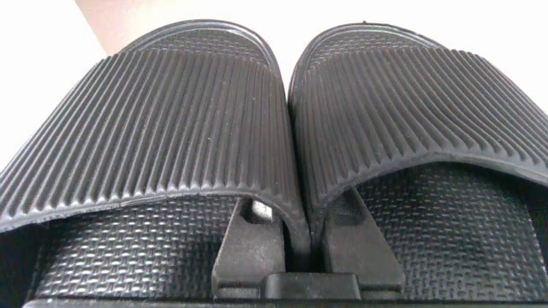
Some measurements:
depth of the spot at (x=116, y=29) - 32 cm
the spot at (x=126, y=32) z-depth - 32 cm
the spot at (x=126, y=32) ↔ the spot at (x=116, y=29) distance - 1 cm
